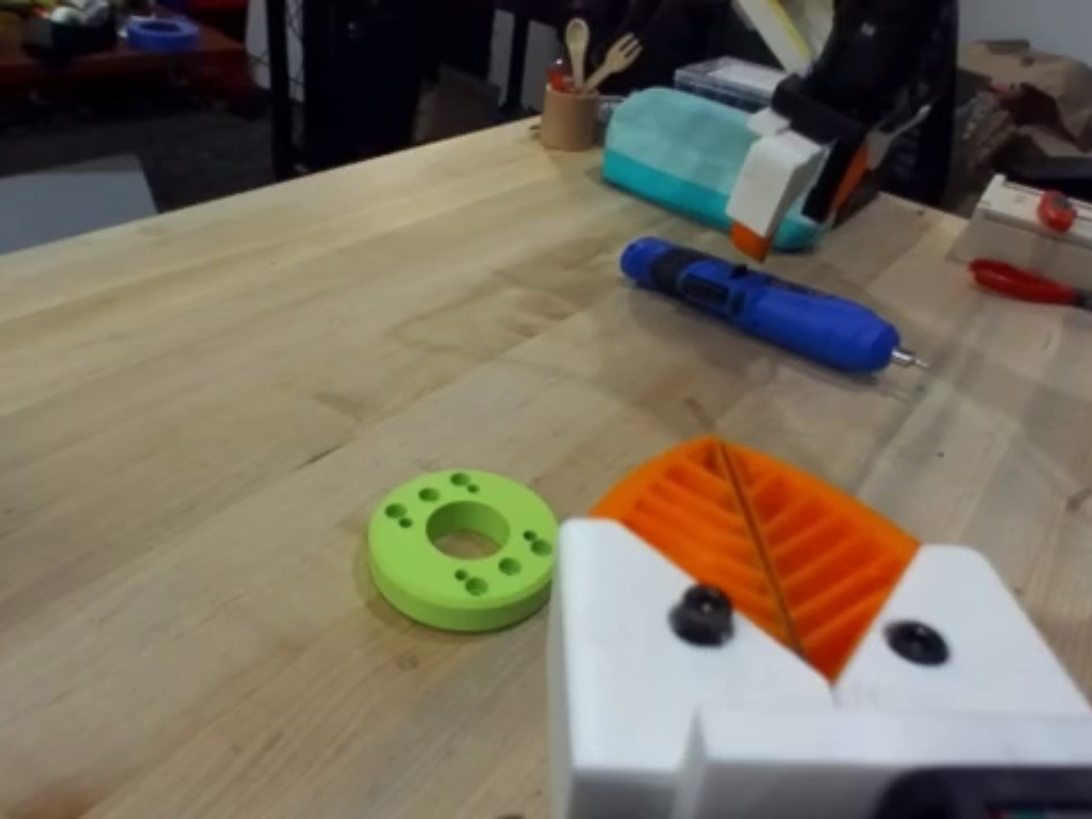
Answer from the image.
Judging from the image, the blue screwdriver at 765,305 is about 7.7in long.
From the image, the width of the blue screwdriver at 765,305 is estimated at 1.7in.
